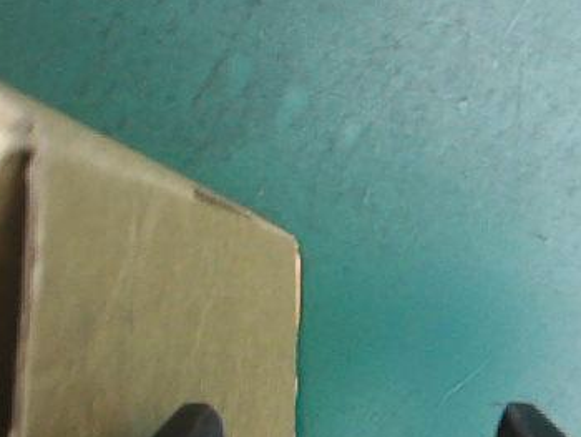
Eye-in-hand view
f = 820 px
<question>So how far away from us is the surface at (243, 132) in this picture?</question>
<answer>Depth: 26.9 centimetres.</answer>
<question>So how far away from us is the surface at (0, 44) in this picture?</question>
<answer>Depth: 28.3 centimetres.</answer>
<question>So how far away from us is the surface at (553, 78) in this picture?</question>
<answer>Depth: 25.2 centimetres.</answer>
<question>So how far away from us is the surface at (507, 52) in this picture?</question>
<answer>Depth: 25.4 centimetres.</answer>
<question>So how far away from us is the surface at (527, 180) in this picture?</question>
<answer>Depth: 25.4 centimetres.</answer>
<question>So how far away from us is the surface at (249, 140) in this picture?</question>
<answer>Depth: 26.9 centimetres.</answer>
